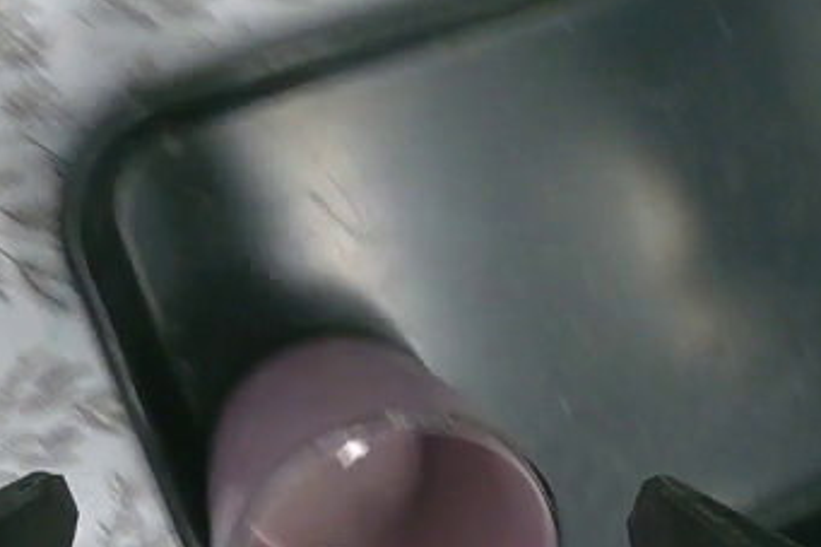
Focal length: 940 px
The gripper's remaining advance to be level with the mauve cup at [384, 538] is 8 cm.
